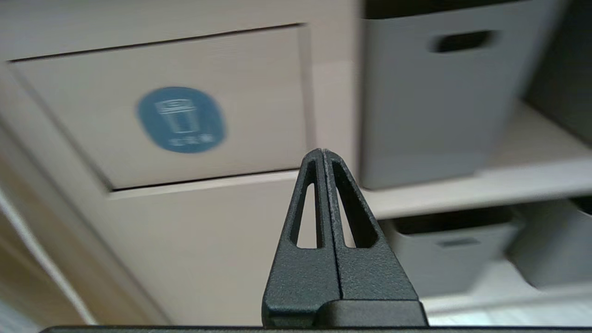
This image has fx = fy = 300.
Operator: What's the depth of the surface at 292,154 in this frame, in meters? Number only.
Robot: 0.419
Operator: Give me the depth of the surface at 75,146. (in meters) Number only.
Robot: 0.377
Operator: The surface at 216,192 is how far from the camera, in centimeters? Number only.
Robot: 43.6
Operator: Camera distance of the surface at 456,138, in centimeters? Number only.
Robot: 48.4
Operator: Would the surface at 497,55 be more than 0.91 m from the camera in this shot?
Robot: No
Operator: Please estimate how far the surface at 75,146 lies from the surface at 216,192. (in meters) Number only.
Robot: 0.183
